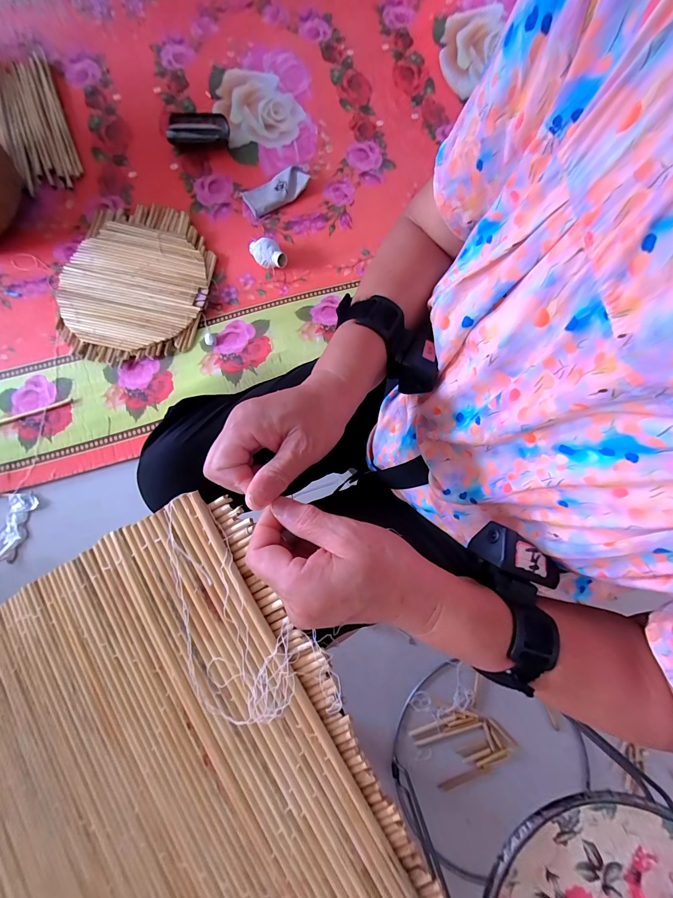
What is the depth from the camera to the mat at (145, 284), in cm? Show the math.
Edge pixels: (56, 283), (211, 282)
True size parallel to the image plane ≈ 36.4 cm
Size in pixels = √((211 - 56)² + (283 - 282)²) = 155 px
Focal length ≈ 340 px
Depth = focal length · true size / size in pixels = 340 · 36.4 / 155 = 79.8 cm
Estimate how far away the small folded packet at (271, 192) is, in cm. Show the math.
Edge pixels: (248, 207), (309, 174)
True size parallel to the image plane ≈ 17.7 cm
Size in pixels = √((309 - 248)² + (207 - 174)²) = 69 px
Depth = focal length · true size / size in pixels = 340 · 17.7 / 69 = 87.2 cm
